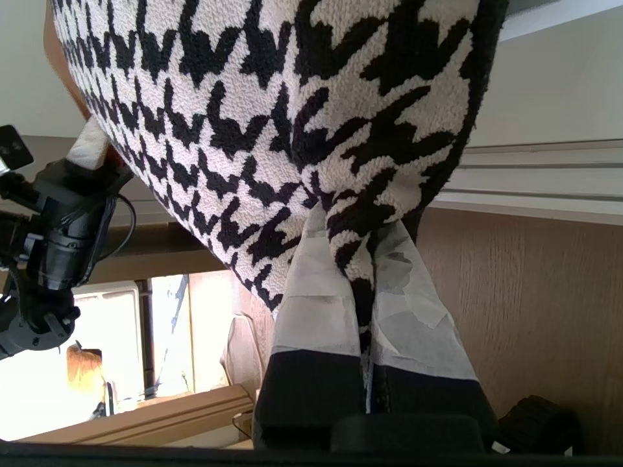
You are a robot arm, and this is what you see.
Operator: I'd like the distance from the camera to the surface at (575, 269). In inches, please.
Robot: 23.7 in
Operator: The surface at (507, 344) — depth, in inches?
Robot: 27.8 in
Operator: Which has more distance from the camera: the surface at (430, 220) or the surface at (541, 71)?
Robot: the surface at (430, 220)
